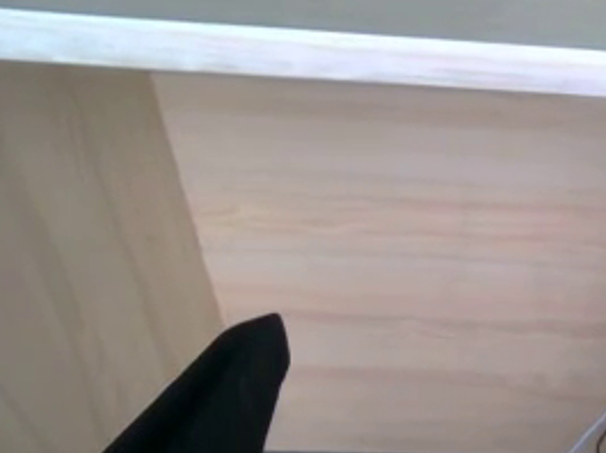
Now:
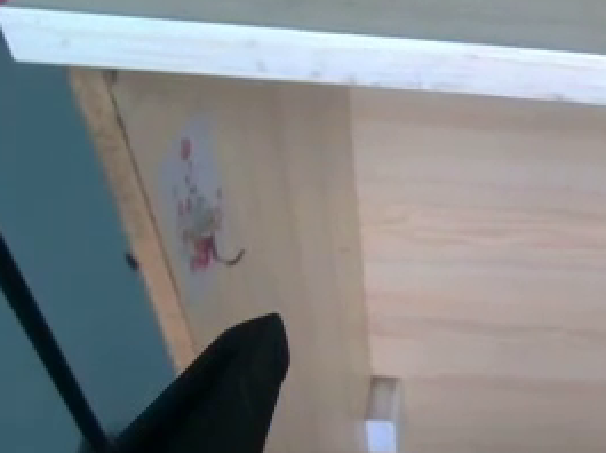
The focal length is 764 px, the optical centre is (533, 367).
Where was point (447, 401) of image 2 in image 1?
[316, 392]
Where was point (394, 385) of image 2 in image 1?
hidden
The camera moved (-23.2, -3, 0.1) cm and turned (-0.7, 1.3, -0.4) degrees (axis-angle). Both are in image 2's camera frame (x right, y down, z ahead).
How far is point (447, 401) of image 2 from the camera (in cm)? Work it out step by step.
Match in image 1: (316, 392)
Lens distortion: small
With the camera's turn undone = (316, 392) rotated by (0.7, -1.3, 0.4) degrees = (297, 381)
Parallax in x = 297 − 447 = -150 px
Pixels from centre = 297 − 533 = -236 px
Depth = (focal length × move right − pixels from centre × move ahead) ÷ parallax = (764 × (-23.2) − (-236) × 0.1) ÷ (-150) = (-17724.8 − (-23.6)) ÷ (-150) = -17701.2 ÷ (-150) = 118.0 cm
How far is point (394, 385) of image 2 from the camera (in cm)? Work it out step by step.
Match in image 1: hidden, so can't triangulate
Depth by eye ≈ 110.5 cm
